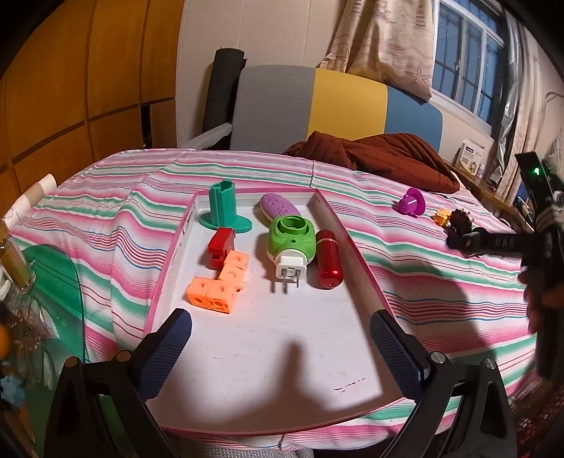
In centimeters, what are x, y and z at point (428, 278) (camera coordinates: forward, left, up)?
(23.5, -19.7, -4.2)

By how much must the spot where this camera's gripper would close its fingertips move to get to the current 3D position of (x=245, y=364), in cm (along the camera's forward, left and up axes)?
(1.4, 2.6, -5.4)

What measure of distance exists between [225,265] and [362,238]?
7.46 inches

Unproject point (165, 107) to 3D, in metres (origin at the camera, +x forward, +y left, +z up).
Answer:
(0.994, 0.705, 0.856)

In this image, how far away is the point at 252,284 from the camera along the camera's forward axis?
0.681ft

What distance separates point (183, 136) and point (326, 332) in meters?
1.549

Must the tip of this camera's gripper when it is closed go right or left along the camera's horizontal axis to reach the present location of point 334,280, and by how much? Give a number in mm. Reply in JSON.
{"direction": "right", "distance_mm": 52}

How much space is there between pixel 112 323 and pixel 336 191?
398 mm

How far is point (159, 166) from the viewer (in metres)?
0.451

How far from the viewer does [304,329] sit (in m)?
0.173

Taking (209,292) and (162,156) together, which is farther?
(162,156)

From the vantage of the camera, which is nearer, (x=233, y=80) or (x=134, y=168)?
(x=134, y=168)

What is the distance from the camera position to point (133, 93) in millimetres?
685

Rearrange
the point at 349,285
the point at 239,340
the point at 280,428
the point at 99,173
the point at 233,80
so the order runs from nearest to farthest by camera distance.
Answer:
the point at 280,428 < the point at 239,340 < the point at 349,285 < the point at 99,173 < the point at 233,80

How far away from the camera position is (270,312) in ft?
0.603

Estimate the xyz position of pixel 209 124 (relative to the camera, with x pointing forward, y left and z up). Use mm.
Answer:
(1027, 395, 684)

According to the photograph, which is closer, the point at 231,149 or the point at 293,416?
the point at 293,416

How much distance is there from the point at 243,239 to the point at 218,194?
0.062 m

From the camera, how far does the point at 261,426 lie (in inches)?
4.23

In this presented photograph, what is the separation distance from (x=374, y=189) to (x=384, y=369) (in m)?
0.391

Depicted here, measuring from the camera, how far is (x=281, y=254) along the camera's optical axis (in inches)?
8.04

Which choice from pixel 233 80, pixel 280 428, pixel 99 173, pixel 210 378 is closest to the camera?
pixel 280 428

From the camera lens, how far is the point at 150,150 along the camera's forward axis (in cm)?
56.7

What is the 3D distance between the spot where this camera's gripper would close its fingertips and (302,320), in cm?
6.0

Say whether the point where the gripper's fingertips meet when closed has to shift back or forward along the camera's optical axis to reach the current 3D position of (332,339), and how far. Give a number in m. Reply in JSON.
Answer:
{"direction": "forward", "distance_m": 0.035}

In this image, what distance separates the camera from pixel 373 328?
0.104 meters
